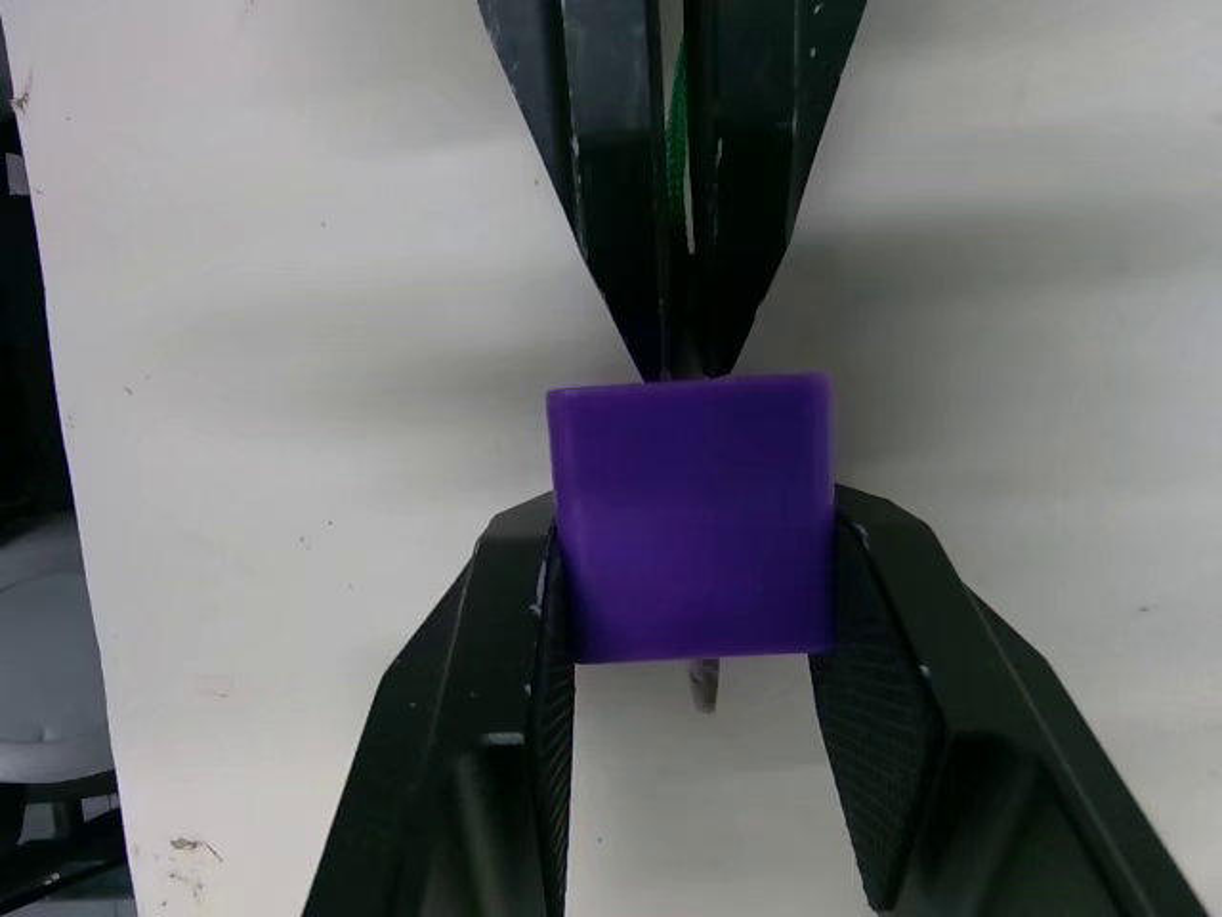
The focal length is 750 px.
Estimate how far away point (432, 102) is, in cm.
10.1
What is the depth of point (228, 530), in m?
0.106
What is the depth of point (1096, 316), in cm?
9.7
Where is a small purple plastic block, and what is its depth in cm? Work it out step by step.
Pixel: (694, 486)
Edges: (557, 525), (832, 512)
Span in the image = sqrt((832 - 557)^2 + (525 - 512)^2) = 275 px
Actual span ≈ 2.8 cm
Depth = focal length * actual span / span in the image = 750 * 2.8 / 275 = 7.6 cm
